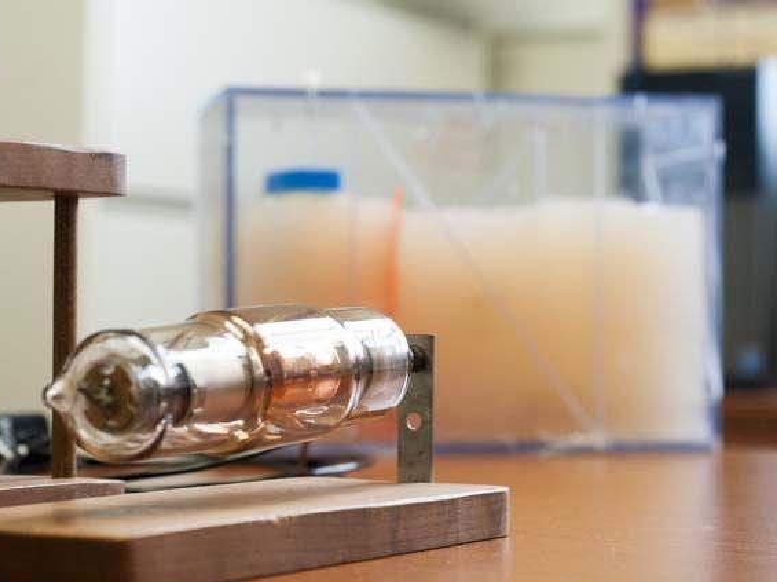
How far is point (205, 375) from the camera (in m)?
1.06
